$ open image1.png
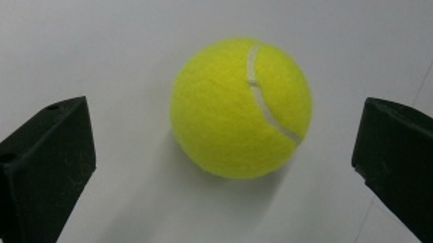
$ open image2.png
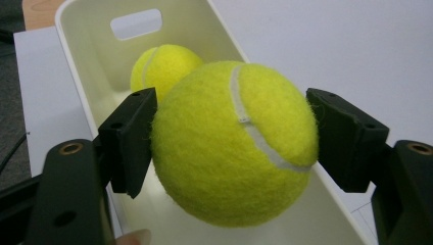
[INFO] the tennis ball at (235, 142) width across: 6.5 centimetres
